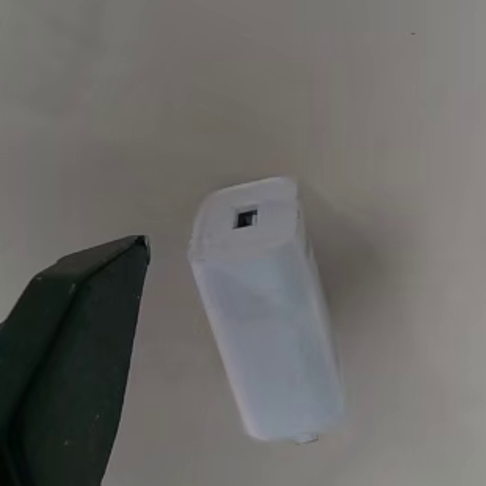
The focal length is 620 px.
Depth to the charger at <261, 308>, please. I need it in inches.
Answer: Roughly 4.8 inches.
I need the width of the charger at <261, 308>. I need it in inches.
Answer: I'd say 0.9 inches.
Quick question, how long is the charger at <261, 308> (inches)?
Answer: Roughly 2.3 inches at its longest.
